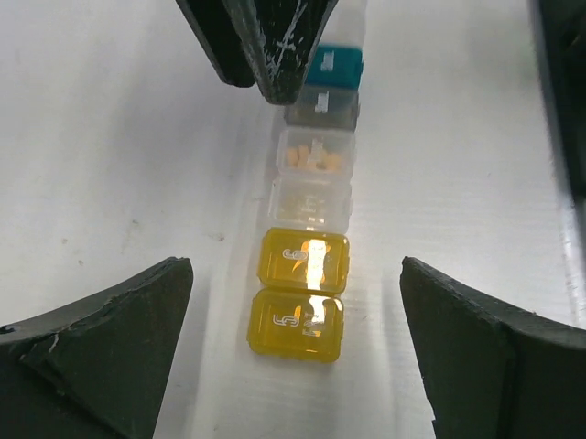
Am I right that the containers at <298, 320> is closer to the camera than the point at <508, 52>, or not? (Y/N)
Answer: Y.
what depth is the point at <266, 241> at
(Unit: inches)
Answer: Around 6.8 inches.
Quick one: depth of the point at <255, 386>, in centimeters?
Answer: Around 17.2 centimeters.
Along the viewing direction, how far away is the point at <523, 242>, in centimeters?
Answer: Around 19.2 centimeters.
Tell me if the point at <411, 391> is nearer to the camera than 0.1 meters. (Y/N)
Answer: N.
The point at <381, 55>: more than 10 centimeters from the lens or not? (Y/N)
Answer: Y.
